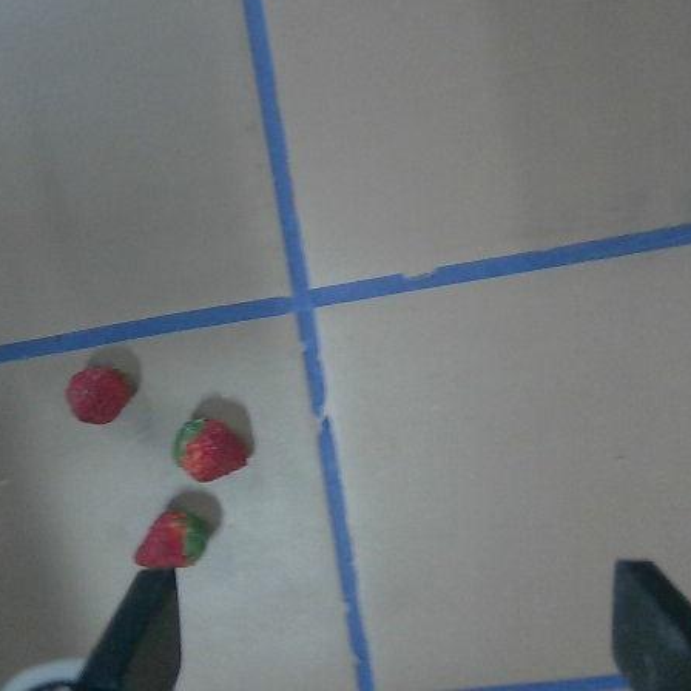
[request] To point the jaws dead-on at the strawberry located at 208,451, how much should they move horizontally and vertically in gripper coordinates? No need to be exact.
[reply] left 8 cm and down 3 cm
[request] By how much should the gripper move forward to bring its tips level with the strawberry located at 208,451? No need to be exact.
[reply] 20 cm
